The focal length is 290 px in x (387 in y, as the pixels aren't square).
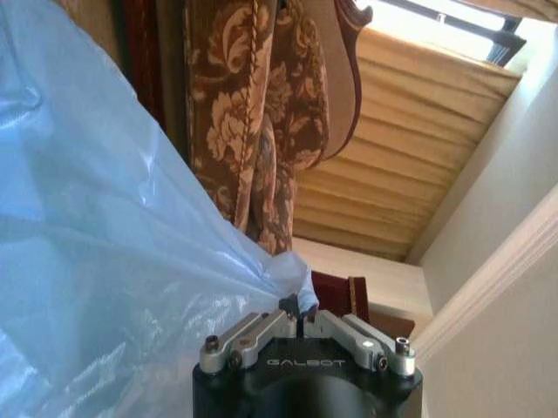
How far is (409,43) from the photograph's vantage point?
2128mm

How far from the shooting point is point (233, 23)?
685mm

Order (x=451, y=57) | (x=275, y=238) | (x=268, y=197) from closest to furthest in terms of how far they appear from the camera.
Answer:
(x=268, y=197) → (x=275, y=238) → (x=451, y=57)

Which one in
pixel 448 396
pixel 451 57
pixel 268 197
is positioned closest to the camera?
pixel 268 197

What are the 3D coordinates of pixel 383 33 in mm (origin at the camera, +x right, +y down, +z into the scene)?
(753, -1009, 2110)

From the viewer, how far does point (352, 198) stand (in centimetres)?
300.5

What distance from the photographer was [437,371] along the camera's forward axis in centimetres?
271.6

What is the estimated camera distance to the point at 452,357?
2.557m

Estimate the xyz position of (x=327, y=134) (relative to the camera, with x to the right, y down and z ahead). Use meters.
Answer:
(0.269, -0.354, 1.703)

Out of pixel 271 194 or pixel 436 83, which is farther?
pixel 436 83

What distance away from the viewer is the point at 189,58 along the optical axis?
0.722 m

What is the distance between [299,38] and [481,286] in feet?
6.761

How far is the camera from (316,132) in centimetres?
166.6

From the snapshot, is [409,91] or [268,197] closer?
[268,197]

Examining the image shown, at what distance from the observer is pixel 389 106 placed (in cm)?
242.0

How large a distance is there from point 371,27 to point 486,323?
1971 millimetres

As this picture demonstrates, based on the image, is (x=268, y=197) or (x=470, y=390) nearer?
(x=268, y=197)

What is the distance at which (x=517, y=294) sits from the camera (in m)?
2.048

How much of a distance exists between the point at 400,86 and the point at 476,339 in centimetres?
169.2

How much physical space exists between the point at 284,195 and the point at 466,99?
1747 millimetres

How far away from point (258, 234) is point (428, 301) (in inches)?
85.30

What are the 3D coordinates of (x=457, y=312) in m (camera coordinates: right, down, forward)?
(1.535, 0.654, 2.474)

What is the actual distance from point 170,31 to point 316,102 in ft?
3.063
